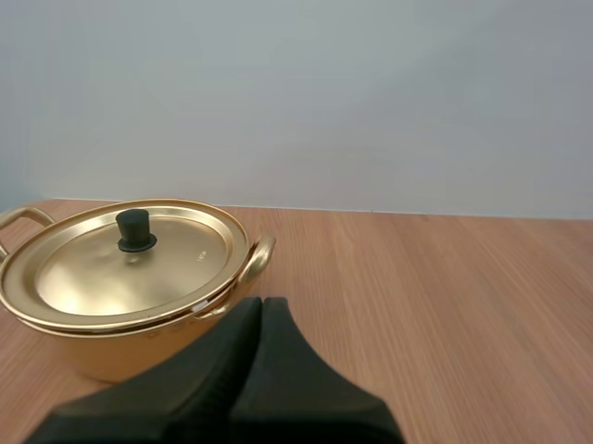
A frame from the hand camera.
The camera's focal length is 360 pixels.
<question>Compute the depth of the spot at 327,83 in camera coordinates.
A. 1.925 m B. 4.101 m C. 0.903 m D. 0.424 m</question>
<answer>D.</answer>
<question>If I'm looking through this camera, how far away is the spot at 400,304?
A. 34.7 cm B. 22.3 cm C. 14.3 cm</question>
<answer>A.</answer>
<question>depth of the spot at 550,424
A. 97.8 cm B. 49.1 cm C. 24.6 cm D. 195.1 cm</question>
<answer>C.</answer>
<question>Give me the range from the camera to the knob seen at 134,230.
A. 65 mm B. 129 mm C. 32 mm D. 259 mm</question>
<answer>D.</answer>
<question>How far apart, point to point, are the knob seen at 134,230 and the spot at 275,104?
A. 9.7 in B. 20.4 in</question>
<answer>A.</answer>
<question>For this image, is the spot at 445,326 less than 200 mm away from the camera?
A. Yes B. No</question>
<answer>B.</answer>
